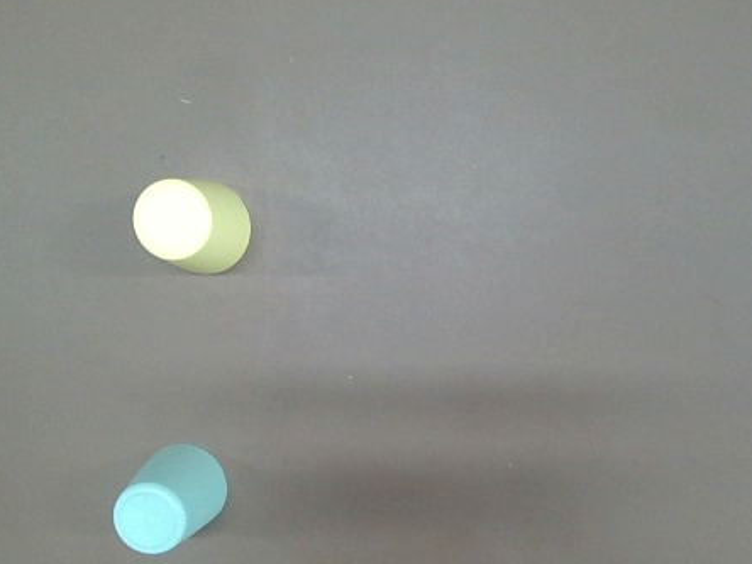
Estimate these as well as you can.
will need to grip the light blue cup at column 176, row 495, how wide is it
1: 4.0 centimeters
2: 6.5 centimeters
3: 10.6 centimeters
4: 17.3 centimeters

2: 6.5 centimeters

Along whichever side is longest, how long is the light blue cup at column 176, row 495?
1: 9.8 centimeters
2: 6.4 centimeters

1: 9.8 centimeters

